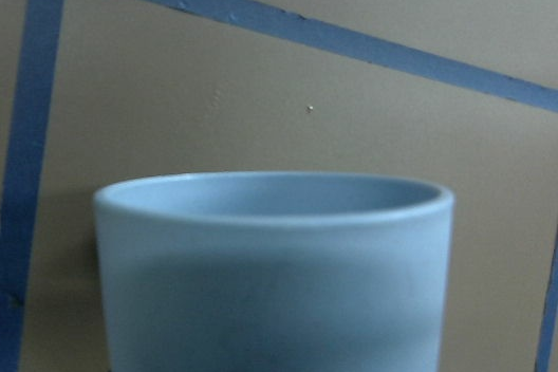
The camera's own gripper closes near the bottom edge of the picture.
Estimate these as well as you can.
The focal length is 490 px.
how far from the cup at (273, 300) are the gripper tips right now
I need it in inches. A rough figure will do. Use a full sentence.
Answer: From the fingertips, the distance to the cup at (273, 300) comes to 2 in.
